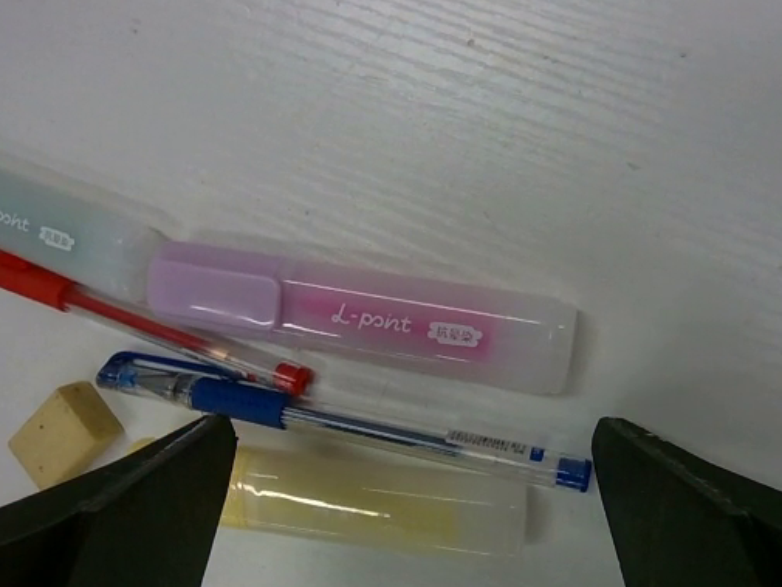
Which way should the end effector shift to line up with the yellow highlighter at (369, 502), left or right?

Left.

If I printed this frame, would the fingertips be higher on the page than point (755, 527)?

Yes.

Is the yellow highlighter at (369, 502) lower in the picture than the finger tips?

Yes.

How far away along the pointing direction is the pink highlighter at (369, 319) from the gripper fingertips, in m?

0.022 meters.

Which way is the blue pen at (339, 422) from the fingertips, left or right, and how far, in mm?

Left: 20 millimeters.

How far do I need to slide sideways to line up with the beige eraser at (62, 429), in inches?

Left: 4.3 inches.

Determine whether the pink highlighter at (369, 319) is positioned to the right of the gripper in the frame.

No.

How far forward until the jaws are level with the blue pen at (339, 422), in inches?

0.5 inches.

